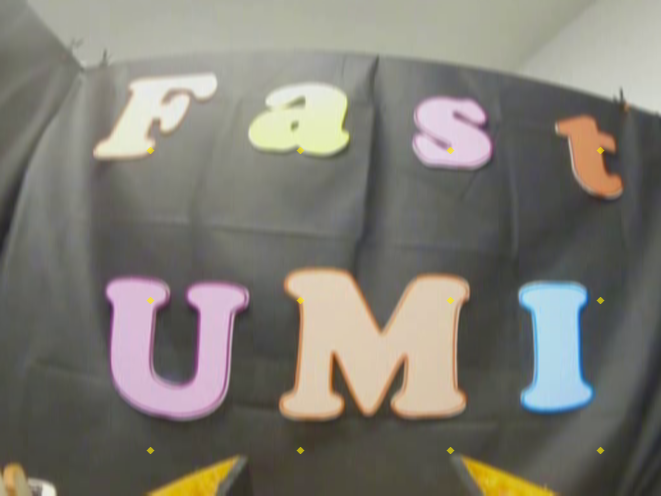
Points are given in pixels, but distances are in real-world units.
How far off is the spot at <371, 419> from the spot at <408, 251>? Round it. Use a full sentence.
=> distance from the spot at <408, 251> to the spot at <371, 419> is roughly 40 centimeters
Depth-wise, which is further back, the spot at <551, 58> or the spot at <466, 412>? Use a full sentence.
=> Of the spot at <551, 58> and the spot at <466, 412>, the one sitting further away is the spot at <551, 58>.
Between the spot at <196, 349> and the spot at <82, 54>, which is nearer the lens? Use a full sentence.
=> In the comparison between the spot at <82, 54> and the spot at <196, 349>, the closer to the camera is the spot at <196, 349>.
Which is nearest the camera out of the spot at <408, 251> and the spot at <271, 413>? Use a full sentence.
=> The nearer to the camera, of the spot at <408, 251> and the spot at <271, 413>, is the spot at <271, 413>.
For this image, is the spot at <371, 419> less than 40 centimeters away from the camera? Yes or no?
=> No.
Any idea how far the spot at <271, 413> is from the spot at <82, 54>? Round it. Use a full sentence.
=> The vector from the spot at <271, 413> to the spot at <82, 54> has a length of 147 centimeters.
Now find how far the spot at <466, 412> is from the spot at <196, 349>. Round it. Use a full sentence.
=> The vector from the spot at <196, 349> to the spot at <466, 412> has a length of 55 centimeters.
